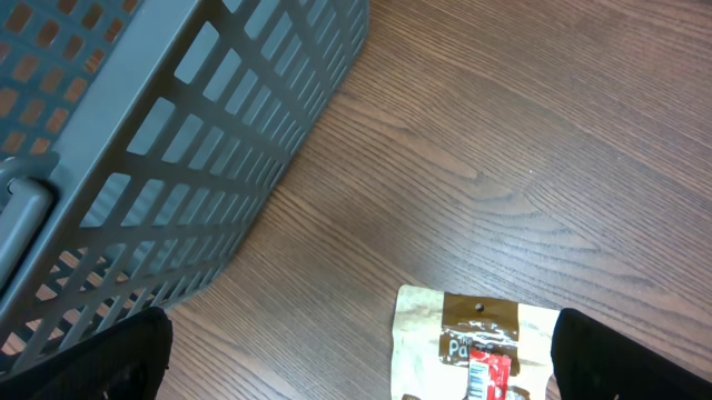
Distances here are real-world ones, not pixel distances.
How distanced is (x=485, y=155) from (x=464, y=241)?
3.56 inches

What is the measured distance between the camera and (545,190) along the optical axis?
0.356 meters

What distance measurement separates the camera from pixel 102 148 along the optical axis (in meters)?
0.127

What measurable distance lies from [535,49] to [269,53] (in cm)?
29.4

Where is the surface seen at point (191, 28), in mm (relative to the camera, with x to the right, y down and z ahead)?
(-62, -64, 133)

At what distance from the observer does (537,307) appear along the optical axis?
8.7 cm

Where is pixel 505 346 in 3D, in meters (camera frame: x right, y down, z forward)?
(0.132, 0.130, 0.322)

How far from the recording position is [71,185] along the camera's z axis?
0.126 meters

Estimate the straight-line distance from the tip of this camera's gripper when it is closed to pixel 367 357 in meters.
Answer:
0.293

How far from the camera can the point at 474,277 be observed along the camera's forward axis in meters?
0.356

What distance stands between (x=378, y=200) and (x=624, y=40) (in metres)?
0.296

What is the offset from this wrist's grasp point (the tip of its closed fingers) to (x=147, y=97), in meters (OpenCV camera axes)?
(-0.077, -0.072, 0.037)

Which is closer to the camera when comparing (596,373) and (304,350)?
(596,373)

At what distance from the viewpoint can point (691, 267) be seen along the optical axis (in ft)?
1.095

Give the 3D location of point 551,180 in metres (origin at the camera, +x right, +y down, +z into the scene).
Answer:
(0.191, -0.020, 0.356)

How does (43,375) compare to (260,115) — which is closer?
(43,375)

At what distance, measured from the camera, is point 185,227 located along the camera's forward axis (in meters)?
0.226

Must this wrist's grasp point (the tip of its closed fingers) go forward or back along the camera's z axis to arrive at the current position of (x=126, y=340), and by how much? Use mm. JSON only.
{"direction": "back", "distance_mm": 18}

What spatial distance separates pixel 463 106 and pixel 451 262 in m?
0.161

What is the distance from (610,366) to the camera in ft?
0.215

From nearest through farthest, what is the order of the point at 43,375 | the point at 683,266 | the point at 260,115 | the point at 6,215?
the point at 43,375 → the point at 6,215 → the point at 260,115 → the point at 683,266

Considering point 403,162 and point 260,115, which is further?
point 403,162

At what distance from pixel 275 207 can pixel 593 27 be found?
1.240ft

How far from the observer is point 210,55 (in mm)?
157

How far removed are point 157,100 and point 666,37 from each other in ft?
1.501

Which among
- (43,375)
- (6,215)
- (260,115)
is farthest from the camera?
(260,115)

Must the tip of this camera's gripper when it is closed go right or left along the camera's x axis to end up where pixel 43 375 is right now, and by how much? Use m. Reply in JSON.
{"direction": "left", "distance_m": 0.052}
